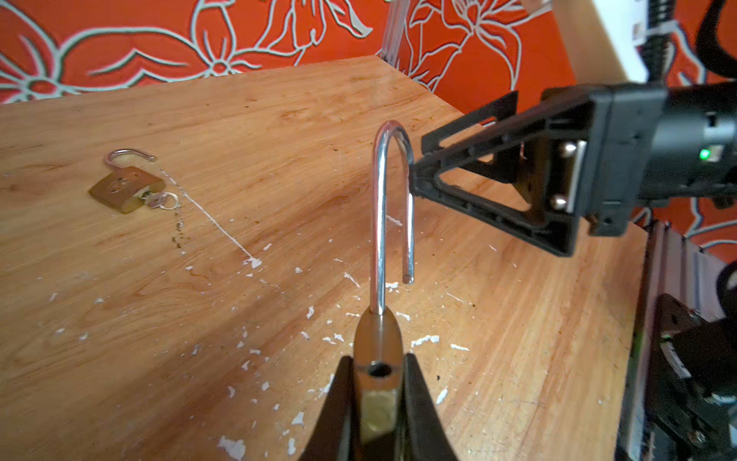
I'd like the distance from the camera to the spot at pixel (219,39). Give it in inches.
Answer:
18.1 inches.
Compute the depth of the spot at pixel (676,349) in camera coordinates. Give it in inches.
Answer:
11.6 inches.
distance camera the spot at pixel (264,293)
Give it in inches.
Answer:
9.8 inches.
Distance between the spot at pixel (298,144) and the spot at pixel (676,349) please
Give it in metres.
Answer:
0.535 metres.
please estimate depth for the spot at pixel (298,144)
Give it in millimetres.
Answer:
399 millimetres.
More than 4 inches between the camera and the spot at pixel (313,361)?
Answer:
Yes.
